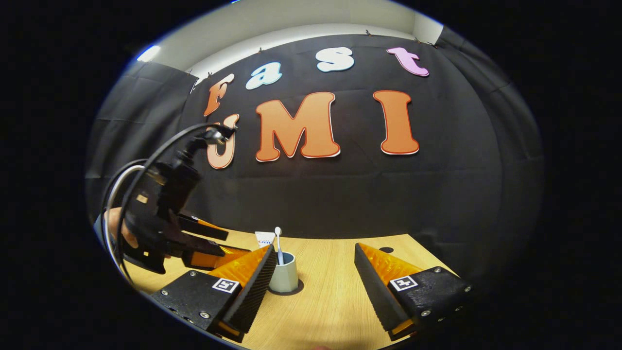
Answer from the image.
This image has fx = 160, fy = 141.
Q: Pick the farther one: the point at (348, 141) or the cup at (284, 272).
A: The point at (348, 141)
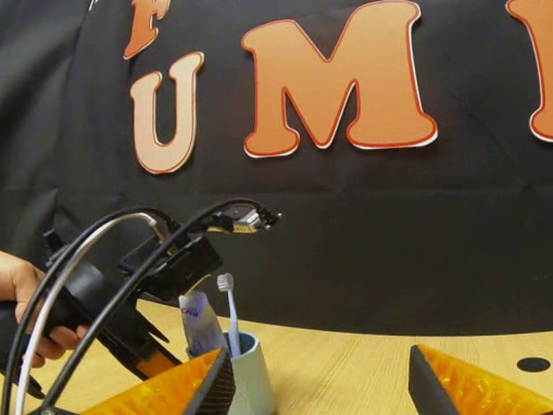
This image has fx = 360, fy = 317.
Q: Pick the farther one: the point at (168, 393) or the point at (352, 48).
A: The point at (352, 48)
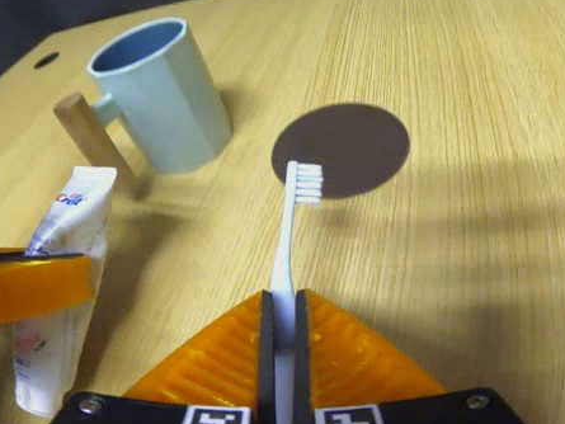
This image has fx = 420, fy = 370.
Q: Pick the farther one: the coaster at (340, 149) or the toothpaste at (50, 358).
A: The coaster
